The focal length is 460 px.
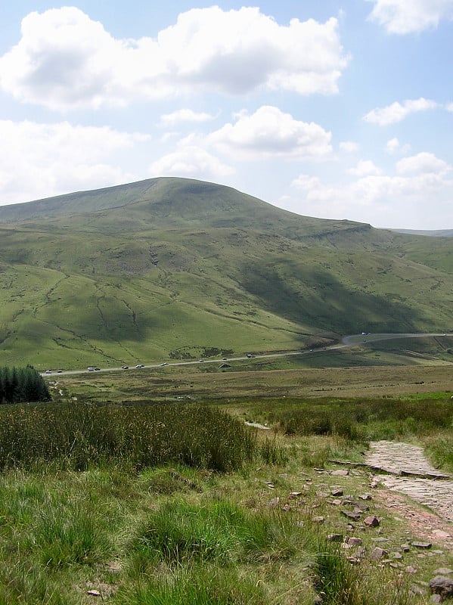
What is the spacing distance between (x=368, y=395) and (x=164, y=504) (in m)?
41.4

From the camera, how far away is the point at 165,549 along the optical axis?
15.8ft

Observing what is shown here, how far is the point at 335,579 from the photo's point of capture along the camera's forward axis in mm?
4051

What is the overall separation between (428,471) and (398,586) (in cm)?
635

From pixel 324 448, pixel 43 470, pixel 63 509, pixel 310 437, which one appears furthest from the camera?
pixel 310 437

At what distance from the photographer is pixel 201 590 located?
143 inches

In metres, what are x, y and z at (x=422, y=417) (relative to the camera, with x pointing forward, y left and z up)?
(17.94, -7.71, -4.54)

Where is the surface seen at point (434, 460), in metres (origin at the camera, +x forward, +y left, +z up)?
(10.63, -4.85, -3.68)

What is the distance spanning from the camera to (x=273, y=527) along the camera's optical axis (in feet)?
16.5

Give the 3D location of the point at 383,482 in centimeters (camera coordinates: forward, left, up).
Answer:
(873, -300, -346)

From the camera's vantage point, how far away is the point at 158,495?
6797 mm

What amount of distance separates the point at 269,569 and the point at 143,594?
129cm

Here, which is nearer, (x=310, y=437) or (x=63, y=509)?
(x=63, y=509)

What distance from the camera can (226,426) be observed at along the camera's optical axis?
11.6 meters

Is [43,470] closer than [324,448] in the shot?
Yes

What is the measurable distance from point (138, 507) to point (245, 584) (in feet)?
9.26

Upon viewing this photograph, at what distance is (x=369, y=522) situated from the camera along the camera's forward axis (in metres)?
6.08

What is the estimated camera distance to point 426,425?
1617cm

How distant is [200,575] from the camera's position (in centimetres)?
395

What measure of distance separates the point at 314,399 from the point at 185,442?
33.8 m

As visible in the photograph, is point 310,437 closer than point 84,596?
No

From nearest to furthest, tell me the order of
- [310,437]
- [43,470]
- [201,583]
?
[201,583] < [43,470] < [310,437]

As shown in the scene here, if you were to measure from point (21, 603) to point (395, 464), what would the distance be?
8.90 meters
